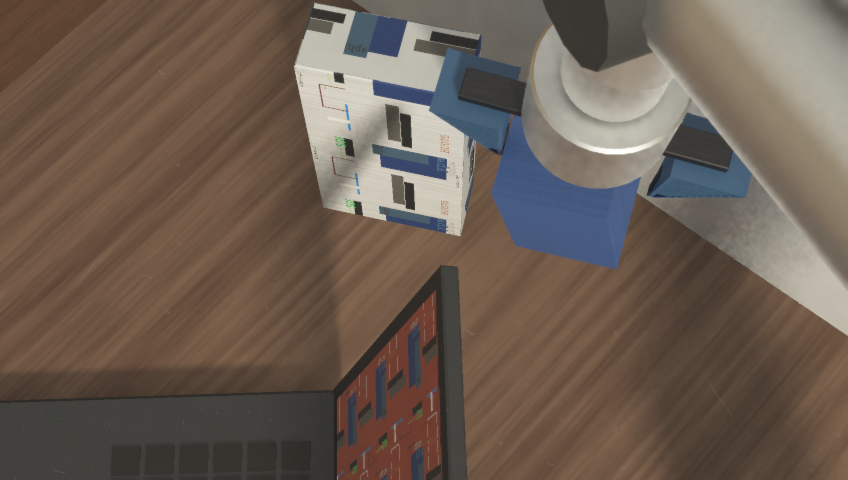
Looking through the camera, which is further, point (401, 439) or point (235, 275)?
point (235, 275)

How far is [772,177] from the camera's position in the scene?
0.316 meters

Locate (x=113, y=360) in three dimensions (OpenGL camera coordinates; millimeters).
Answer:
(-182, -71, -749)

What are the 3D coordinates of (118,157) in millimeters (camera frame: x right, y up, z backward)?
(-191, 52, -800)

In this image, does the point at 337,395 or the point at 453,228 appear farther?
the point at 453,228

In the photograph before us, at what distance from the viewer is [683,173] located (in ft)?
1.778

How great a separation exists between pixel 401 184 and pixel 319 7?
0.128 metres

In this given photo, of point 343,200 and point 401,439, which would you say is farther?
point 343,200

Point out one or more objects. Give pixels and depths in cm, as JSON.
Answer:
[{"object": "box", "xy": [384, 118], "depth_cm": 65.7}]

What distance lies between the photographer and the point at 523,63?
29.66 inches

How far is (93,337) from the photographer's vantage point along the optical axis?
2.476 ft

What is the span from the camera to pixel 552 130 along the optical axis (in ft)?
1.607

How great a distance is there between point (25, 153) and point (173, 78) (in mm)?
104

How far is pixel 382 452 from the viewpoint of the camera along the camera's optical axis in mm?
617

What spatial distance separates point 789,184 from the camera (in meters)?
0.310

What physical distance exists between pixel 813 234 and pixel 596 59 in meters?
0.095

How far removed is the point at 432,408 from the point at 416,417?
0.076ft

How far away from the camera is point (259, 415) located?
0.723 m
